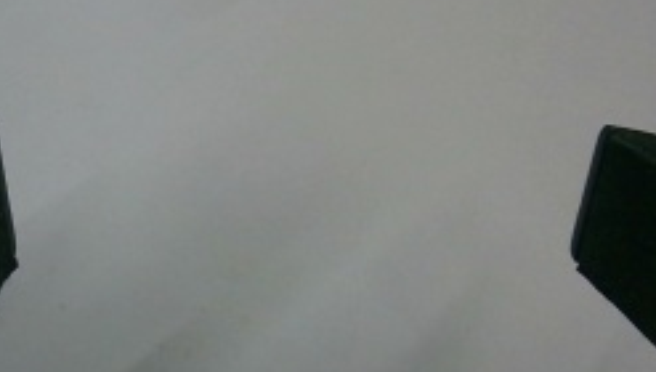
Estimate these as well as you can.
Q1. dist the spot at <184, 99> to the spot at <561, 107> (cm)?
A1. I'd say 12.4 centimetres.

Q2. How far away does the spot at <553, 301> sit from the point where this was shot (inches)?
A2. I'd say 6.0 inches.

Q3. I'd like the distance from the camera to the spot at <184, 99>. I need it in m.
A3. Maybe 0.169 metres.

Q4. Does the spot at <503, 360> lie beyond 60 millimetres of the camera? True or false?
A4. True.

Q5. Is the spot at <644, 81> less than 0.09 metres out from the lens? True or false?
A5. False.

